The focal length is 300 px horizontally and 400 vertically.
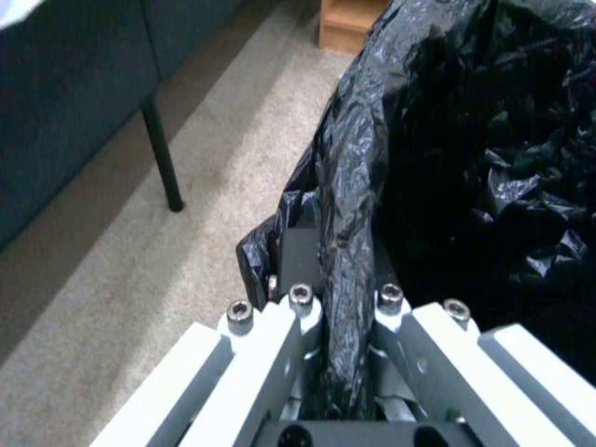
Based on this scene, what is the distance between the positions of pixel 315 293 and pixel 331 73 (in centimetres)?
83.6

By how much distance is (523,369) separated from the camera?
7.1 centimetres

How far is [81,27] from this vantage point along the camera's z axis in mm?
295

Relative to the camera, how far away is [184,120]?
0.721m

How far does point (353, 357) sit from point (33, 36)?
0.328 m

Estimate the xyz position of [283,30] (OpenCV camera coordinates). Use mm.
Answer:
(-46, -485, 1009)

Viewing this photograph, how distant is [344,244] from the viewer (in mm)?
97

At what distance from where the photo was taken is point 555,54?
151 mm

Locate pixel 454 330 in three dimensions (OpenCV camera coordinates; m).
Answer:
(0.041, 0.021, 0.078)

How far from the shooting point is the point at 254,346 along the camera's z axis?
78 millimetres

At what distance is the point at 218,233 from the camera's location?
539mm

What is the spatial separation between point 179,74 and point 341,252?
872 millimetres

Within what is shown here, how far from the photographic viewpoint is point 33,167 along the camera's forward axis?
28.1 cm

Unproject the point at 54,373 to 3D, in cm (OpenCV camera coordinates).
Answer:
(-32.5, 15.1, 40.4)

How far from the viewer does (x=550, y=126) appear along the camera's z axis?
0.166 m

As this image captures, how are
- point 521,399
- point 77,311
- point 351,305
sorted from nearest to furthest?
point 521,399
point 351,305
point 77,311

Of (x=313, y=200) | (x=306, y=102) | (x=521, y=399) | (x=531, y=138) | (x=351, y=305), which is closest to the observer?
(x=521, y=399)

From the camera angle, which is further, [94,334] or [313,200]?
[94,334]

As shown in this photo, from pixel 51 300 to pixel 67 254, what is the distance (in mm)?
68

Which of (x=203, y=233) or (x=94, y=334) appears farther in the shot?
(x=203, y=233)

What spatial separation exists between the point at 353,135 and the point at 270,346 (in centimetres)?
6.3

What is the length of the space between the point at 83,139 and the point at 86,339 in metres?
0.229

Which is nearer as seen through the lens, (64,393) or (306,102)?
(64,393)
